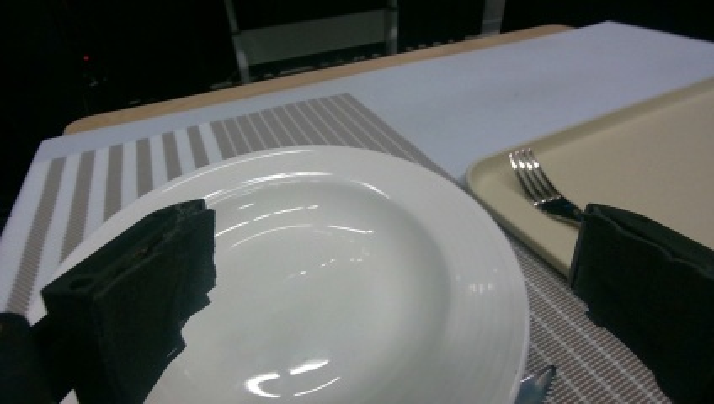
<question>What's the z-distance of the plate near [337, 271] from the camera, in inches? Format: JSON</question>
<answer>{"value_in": 7.9}</answer>
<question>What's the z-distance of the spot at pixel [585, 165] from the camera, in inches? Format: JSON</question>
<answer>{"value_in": 10.9}</answer>
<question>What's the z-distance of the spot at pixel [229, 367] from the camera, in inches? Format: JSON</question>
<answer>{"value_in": 6.4}</answer>
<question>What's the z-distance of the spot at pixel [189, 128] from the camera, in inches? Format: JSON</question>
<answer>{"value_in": 14.0}</answer>
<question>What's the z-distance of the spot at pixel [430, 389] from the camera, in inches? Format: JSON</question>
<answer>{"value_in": 5.1}</answer>
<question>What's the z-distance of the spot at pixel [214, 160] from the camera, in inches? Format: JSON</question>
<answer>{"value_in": 12.1}</answer>
